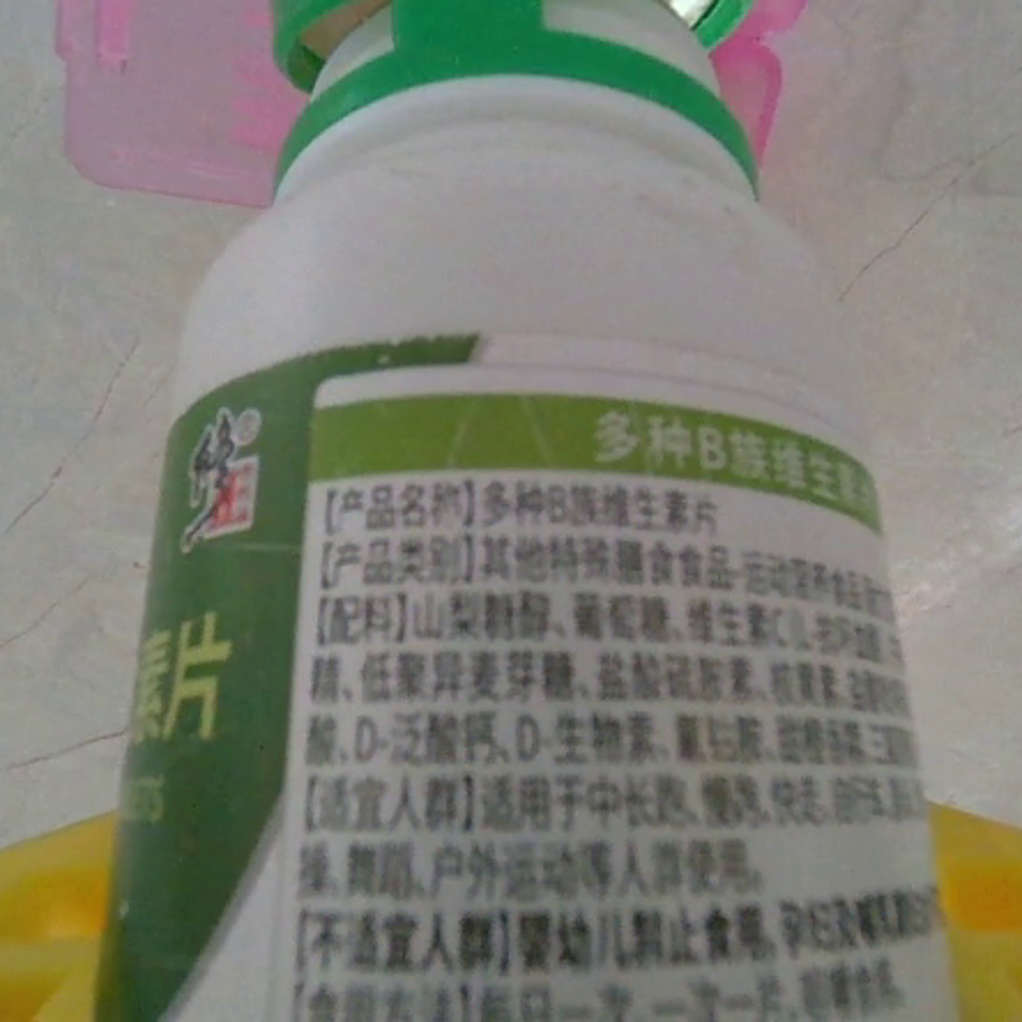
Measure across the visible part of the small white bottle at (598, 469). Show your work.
Real size: about 4.2 cm
Endpoints: (166, 469), (866, 469)
Apparent size = 866 - 166 = 700 px
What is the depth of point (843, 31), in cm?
11.8
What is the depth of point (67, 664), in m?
0.16
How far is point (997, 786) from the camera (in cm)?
14.5
